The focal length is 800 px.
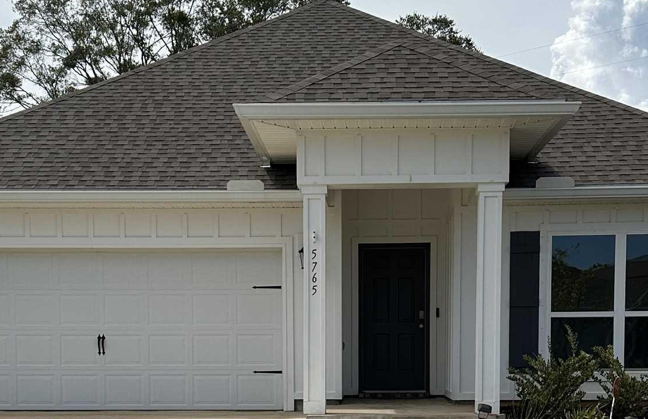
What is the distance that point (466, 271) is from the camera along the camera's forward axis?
399 inches

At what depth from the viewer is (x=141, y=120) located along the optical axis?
1186 centimetres

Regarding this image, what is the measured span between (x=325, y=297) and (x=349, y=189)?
1.77 metres

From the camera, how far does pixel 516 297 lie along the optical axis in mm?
9868

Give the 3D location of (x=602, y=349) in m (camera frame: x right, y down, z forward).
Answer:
(3.08, 1.56, 8.82)

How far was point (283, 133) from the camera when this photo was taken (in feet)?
30.5

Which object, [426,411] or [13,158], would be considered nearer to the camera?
[426,411]

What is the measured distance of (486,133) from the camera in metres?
8.97

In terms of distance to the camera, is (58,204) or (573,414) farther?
(58,204)

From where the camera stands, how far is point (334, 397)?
31.9ft

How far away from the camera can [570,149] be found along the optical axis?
35.6 feet

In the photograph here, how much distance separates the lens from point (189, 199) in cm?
1013

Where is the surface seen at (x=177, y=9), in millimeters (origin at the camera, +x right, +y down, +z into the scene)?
(-5830, -7906, 32302)

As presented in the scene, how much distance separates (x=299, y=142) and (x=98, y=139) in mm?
3853

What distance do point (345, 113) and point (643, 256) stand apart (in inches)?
171

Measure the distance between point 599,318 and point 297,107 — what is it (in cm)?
465

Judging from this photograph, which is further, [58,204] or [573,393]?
[58,204]

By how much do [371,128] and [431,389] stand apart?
391 centimetres

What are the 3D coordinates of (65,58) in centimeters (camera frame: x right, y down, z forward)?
(-1038, -605, 3246)

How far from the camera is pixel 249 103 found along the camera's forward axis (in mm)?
8515

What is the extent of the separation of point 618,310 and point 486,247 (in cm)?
224
